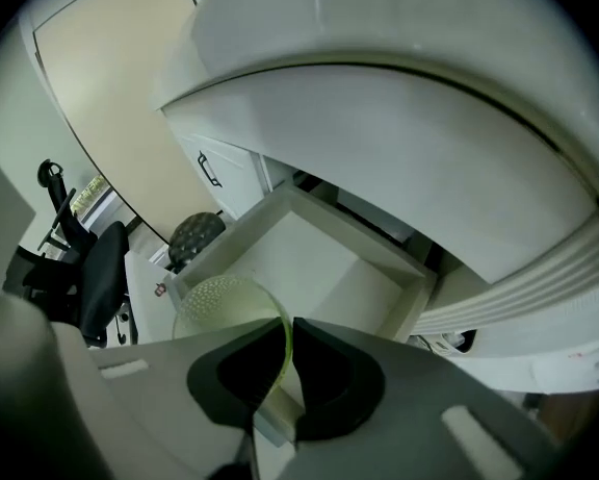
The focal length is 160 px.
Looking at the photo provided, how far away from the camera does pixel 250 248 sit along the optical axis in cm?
26.7

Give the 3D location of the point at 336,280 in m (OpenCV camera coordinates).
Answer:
(0.054, 0.060, 0.225)

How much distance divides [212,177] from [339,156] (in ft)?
1.682

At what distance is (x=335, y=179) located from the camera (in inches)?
5.24

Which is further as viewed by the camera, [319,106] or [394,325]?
[394,325]

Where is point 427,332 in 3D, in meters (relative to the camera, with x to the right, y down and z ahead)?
(0.188, 0.133, 0.172)

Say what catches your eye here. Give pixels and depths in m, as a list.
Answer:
- open drawer (308, 258): 0.247 m

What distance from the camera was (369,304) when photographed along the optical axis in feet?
0.661

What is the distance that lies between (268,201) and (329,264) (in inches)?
5.36

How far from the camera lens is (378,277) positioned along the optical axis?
0.713 ft

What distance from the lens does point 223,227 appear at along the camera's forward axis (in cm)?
75.5

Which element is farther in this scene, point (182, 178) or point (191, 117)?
point (182, 178)

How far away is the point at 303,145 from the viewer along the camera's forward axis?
12.8 cm

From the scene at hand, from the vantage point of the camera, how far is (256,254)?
0.260m

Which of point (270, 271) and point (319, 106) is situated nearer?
point (319, 106)

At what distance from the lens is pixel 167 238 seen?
0.954 m

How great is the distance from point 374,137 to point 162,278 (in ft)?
0.867

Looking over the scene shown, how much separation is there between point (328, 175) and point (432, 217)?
9.0 cm
